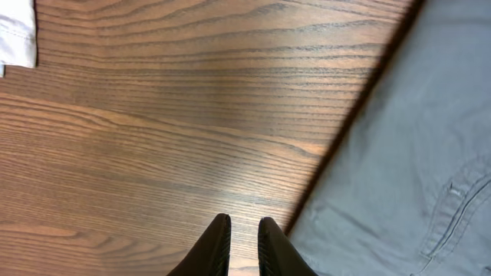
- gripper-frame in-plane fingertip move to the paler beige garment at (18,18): 20 cm left; 7 cm up
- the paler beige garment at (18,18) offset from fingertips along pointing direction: 17 cm
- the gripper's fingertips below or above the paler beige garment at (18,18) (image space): below
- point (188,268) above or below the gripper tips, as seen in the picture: below
